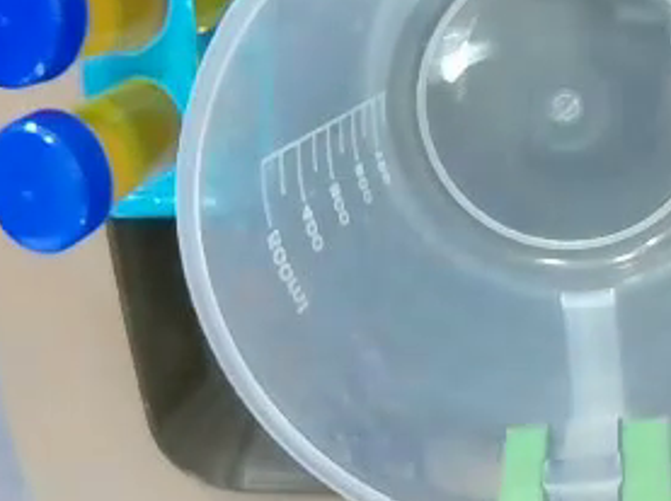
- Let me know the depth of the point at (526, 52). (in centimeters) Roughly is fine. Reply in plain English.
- The range from the camera to the point at (526, 52) is 19 centimeters.
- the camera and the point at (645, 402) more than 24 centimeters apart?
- no
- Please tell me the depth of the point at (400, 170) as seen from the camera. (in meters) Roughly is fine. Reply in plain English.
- From where the picture was taken, the point at (400, 170) is about 0.19 meters away.
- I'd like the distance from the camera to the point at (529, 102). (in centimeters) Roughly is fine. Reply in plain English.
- The point at (529, 102) lies at roughly 20 centimeters from the camera.
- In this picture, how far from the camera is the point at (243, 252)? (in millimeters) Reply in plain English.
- The point at (243, 252) sits 119 millimeters from the camera.
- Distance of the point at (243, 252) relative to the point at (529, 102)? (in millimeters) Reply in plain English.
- In the real scene, the point at (529, 102) and the point at (243, 252) are separated by 102 millimeters, point to point.
